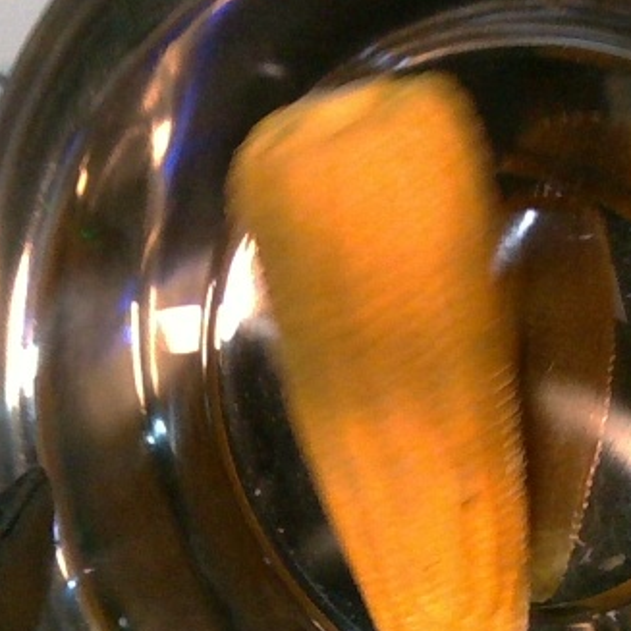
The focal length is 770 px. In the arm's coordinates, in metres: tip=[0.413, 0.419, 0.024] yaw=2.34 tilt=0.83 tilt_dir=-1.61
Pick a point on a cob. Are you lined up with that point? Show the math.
Cob: at (398, 433)
Where the gripper would land if it went straight down: (599, 433)
Offset right in the image ~ -0.023 m
Offset up in the image ~ 0.004 m
Image right, in the arm's axes = (cos(yaw), sin(yaw)) = (cos(2.34), sin(2.34)) = (-0.696, 0.718)
Image up, in the arm's axes = (-sin(yaw), cos(yaw)) = (-0.718, -0.696)
Move = offset right * image right + offset up * image up = -0.023 * (-0.696, 0.718) + 0.004 * (-0.718, -0.696) = (0.013, -0.019) m
Goal = tip + move = (0.413, 0.419) + (0.013, -0.019) = (0.426, 0.400) m
Length of the move = sqrt(0.013**2 + (-0.019)**2) = 0.023 m
Lined up (within 0.02 m)? 0.023 >= 0.02, so no
